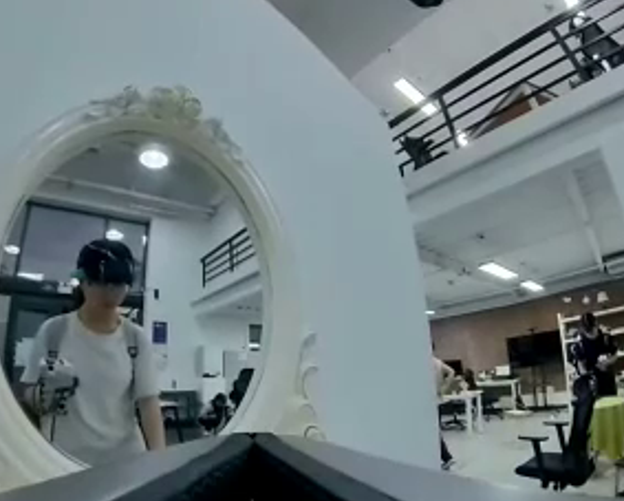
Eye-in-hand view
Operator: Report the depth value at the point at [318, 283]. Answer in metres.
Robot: 0.711 metres
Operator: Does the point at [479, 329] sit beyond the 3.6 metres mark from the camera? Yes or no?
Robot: yes
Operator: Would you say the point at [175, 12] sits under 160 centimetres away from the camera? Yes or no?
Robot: yes
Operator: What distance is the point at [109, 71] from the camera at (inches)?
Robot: 19.5 inches
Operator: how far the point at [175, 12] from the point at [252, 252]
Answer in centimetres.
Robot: 61.9 centimetres
